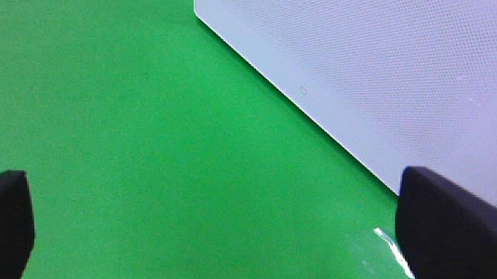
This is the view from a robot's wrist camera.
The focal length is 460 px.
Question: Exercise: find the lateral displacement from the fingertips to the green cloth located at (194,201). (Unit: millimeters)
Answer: Left: 15 millimeters.

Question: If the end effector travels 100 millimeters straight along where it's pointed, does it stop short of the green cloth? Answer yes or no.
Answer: Yes.

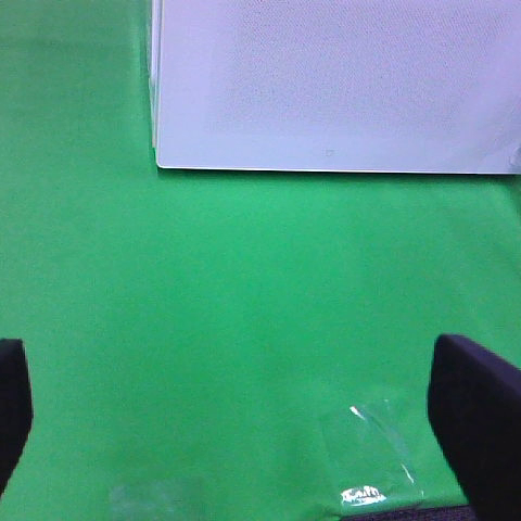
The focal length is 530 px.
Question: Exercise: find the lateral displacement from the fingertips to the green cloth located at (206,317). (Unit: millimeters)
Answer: Left: 16 millimeters.

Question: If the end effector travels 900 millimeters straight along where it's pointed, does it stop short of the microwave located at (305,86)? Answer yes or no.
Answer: No.

